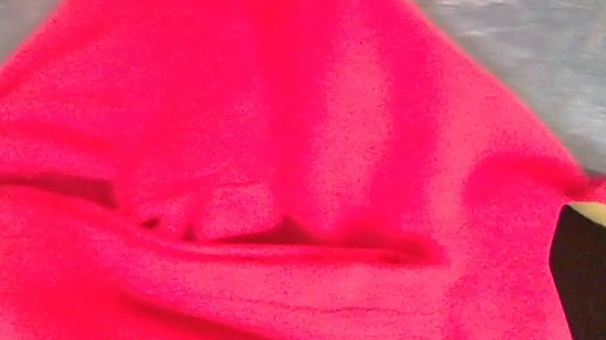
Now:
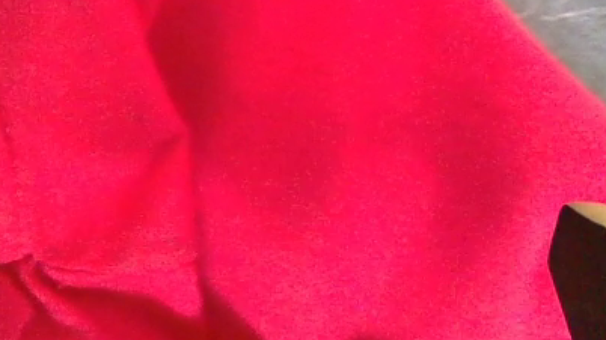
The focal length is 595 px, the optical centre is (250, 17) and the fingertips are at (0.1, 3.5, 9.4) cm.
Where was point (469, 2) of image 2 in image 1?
[413, 27]
